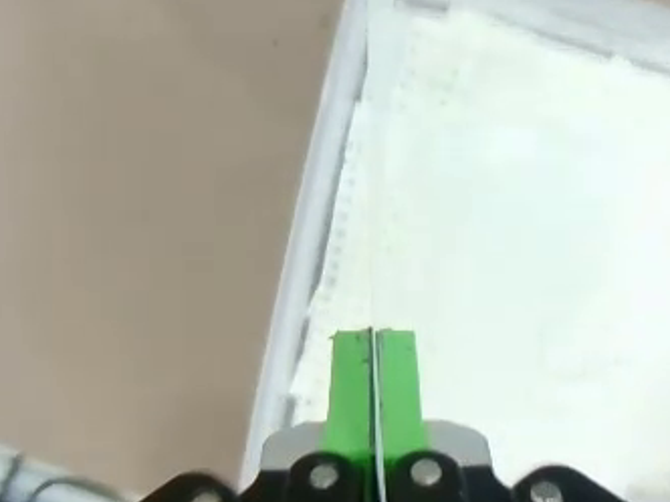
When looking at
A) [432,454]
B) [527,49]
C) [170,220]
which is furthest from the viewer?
[170,220]

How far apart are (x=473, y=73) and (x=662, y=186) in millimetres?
110

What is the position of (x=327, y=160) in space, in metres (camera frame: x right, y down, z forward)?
(-0.004, -0.041, 0.330)

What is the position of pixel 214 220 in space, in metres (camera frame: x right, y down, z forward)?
(-0.062, -0.015, 0.375)

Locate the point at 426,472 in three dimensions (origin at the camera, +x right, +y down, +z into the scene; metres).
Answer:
(0.013, 0.033, 0.106)

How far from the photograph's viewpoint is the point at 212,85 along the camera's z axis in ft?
1.179

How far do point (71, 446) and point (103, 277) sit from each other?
0.364 ft

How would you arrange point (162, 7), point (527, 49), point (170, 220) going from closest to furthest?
point (527, 49) < point (162, 7) < point (170, 220)

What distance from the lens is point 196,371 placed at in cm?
39.5

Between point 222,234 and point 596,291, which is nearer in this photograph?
point 596,291

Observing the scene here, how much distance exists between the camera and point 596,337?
13.64 inches

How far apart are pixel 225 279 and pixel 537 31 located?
201 mm

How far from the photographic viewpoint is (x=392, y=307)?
357 millimetres

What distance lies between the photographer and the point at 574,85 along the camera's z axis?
1.092 feet

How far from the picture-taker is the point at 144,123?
0.367 m

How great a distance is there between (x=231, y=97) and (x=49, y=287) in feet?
0.485

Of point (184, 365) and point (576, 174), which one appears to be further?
point (184, 365)

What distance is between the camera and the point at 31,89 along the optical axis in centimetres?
36.7

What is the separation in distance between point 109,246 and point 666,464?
311 mm

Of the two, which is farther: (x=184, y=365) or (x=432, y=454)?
(x=184, y=365)

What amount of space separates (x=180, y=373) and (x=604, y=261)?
9.13 inches

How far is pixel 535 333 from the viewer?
35.3cm

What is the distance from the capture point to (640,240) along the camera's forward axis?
0.336 metres
